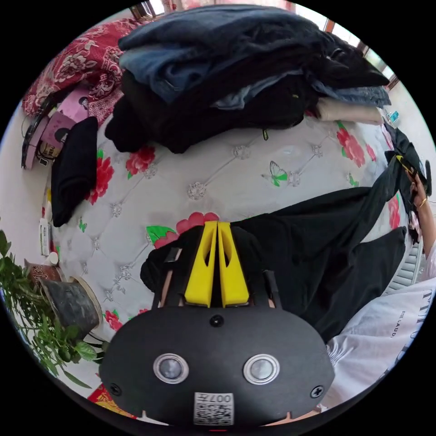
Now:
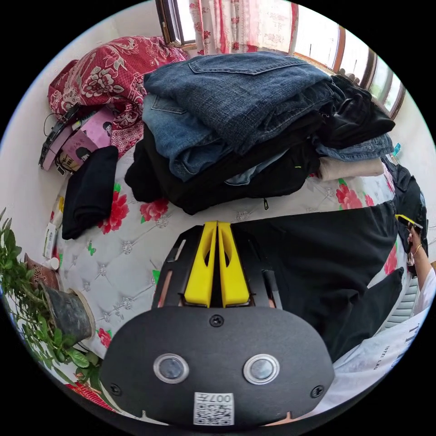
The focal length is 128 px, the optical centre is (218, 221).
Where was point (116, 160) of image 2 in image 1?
[96, 130]
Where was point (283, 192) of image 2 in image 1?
[283, 120]
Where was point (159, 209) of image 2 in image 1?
[146, 159]
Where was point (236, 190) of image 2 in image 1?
[230, 117]
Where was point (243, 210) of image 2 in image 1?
[241, 143]
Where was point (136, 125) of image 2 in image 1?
[113, 92]
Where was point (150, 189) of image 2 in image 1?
[132, 137]
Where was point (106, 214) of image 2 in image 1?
[91, 182]
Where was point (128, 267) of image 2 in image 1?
[120, 231]
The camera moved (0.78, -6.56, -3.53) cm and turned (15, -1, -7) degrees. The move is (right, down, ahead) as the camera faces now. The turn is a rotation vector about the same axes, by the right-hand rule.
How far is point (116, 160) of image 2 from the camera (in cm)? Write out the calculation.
In image 1: (96, 130)
Lens distortion: too large to triangulate
Depth by eye ~ 39.7 cm
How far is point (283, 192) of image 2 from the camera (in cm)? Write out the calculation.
In image 1: (283, 120)
Lens distortion: too large to triangulate
Depth by eye ~ 26.5 cm
